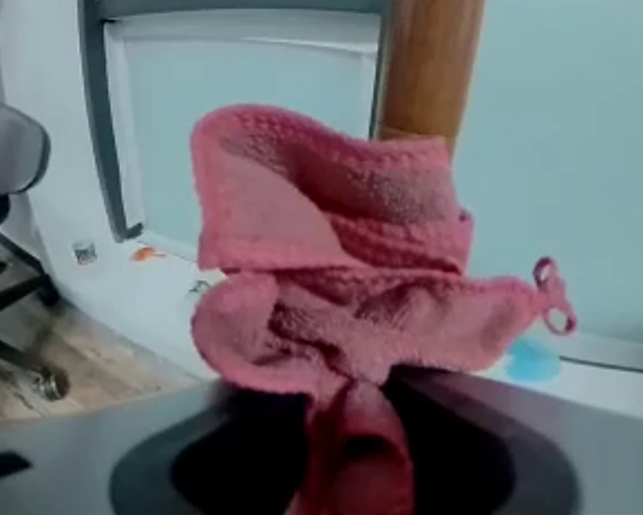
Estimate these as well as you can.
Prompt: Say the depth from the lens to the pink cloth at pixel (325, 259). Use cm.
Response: 8.9

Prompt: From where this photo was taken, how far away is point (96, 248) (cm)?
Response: 97.6

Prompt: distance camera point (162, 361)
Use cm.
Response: 81.5

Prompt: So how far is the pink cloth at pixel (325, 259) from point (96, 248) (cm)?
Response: 114.6

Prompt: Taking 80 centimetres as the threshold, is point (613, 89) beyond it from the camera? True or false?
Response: false

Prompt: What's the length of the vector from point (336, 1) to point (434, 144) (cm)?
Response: 57.7

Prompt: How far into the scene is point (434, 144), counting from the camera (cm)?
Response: 8.5

